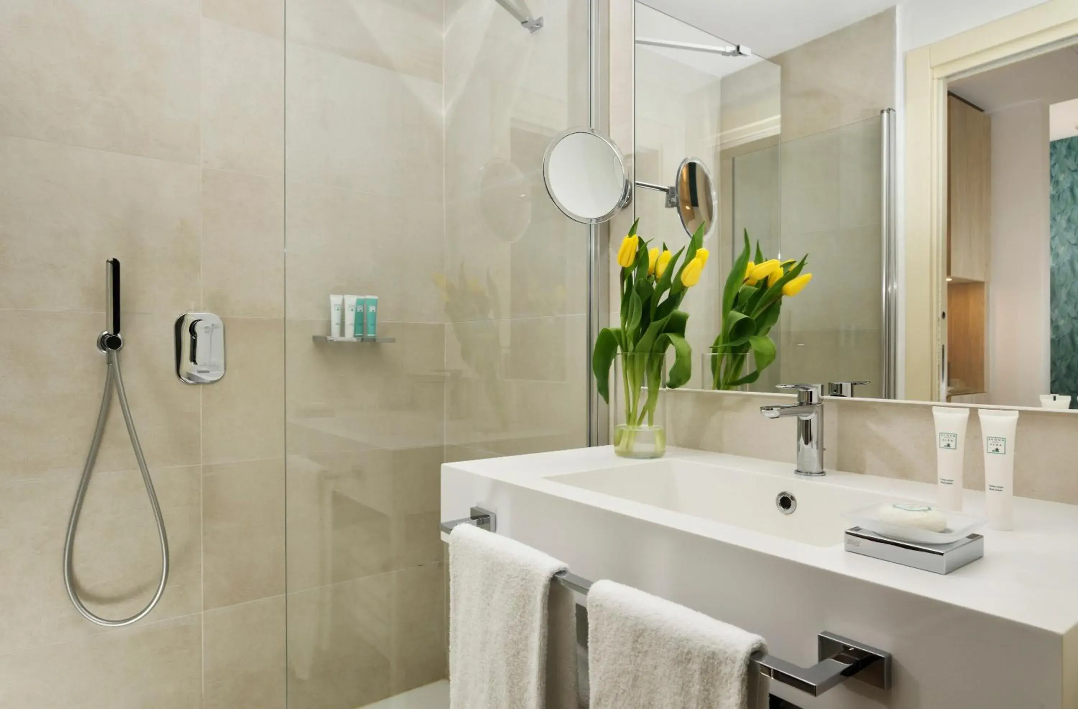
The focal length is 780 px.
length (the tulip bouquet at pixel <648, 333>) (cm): 37
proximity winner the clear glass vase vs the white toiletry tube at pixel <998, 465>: white toiletry tube
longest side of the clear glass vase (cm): 18
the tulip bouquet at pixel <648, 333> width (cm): 15
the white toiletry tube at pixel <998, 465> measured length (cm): 14
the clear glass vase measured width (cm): 9
